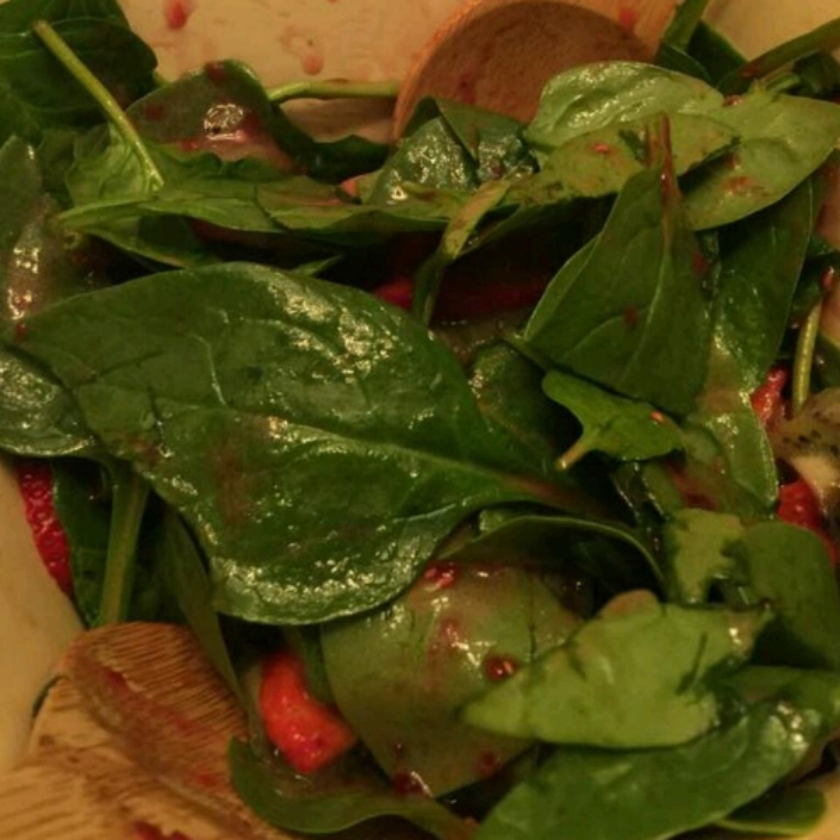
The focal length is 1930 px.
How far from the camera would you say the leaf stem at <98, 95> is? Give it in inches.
11.5
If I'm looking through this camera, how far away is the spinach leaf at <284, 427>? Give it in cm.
26.2
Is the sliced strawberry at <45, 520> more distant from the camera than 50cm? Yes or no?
no
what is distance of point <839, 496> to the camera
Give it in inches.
11.1
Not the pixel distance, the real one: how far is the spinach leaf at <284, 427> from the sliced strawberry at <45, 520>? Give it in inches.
1.8
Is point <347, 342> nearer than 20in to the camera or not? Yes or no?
yes
